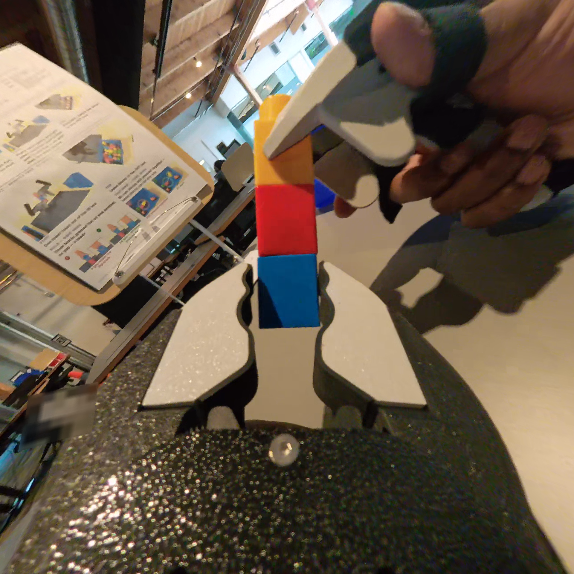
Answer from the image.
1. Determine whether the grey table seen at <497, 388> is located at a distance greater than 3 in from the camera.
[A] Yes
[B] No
A
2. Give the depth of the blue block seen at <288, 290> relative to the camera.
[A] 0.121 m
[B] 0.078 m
A
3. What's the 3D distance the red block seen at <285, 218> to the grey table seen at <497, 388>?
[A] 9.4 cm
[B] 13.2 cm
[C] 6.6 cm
B
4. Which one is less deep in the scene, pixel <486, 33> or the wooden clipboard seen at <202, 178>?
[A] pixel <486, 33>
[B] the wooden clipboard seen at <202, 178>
A
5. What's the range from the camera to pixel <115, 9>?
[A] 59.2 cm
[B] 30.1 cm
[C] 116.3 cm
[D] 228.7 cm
D
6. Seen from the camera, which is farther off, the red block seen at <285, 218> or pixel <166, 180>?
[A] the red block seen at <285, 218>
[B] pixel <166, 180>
B
